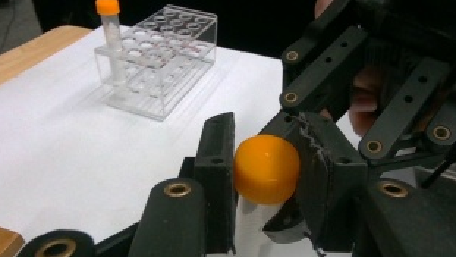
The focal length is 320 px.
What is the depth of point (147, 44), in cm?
36.9
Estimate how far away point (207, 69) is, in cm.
46.6
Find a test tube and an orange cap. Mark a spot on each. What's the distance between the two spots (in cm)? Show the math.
Test tube: at (107, 3), depth ≈ 31.6 cm
Orange cap: at (267, 162), depth ≈ 8.9 cm
Offset in the image plane ≈ 19.1 cm
Depth offset = 31.6 - 8.9 = 22.7 cm
Straight-line distance = sqrt(offset in the image plane^2 + depth offset^2) = sqrt(19.1^2 + 22.7^2) = 29.7 cm
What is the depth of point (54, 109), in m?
0.370
